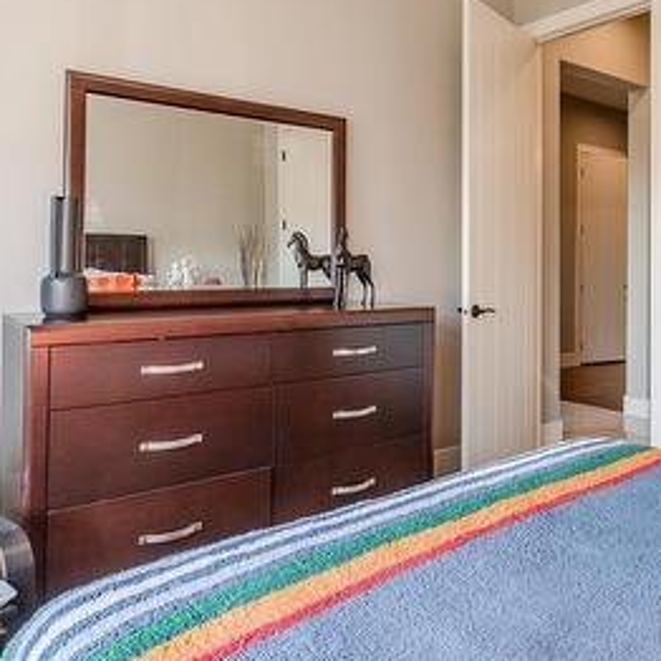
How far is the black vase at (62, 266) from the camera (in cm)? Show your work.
Opposite edges: (62, 195), (61, 320)
Real size ≈ 38.0 cm
Size in pixels = √((62 - 61)² + (320 - 195)²) = 125 px
Focal length ≈ 720 px
Depth = focal length × real size / size in pixels = 720 × 38.0 / 125 = 218.9 cm
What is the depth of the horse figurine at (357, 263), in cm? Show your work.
Opposite edges: (338, 231), (344, 304)
Real size ≈ 29.3 cm
Size in pixels = √((344 - 338)² + (304 - 231)²) = 73 px
Depth = focal length × real size / size in pixels = 720 × 29.3 / 73 = 289.0 cm
